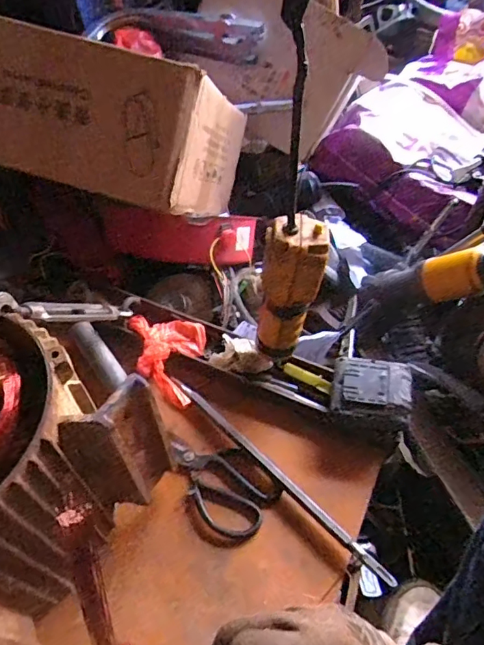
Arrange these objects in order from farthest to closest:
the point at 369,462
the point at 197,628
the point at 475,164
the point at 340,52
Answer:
the point at 475,164 → the point at 340,52 → the point at 369,462 → the point at 197,628

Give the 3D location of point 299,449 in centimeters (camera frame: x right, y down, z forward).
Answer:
(7.1, 15.6, 61.2)

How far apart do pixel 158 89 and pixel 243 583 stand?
589mm

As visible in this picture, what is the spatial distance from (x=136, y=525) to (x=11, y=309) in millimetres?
272

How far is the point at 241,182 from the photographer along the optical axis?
0.99m

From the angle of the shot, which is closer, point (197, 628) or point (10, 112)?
point (197, 628)

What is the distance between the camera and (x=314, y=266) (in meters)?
0.49

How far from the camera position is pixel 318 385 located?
65.7 cm

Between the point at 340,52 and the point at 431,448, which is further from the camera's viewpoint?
the point at 340,52

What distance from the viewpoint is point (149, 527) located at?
562 millimetres

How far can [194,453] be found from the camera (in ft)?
2.04

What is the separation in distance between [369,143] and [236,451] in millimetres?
660

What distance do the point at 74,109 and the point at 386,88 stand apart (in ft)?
2.53

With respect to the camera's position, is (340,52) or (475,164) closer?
(340,52)

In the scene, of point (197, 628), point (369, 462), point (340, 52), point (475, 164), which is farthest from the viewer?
point (475, 164)

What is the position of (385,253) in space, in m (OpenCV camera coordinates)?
(0.276, -0.133, 0.949)

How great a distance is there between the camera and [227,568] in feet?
1.76

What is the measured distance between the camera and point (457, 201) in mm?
908

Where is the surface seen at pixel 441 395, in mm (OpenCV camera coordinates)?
(321, 117, 797)

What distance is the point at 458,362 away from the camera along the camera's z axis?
857 millimetres

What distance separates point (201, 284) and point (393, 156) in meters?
0.46

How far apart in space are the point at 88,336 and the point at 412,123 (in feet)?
2.61

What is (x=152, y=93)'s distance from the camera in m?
0.64
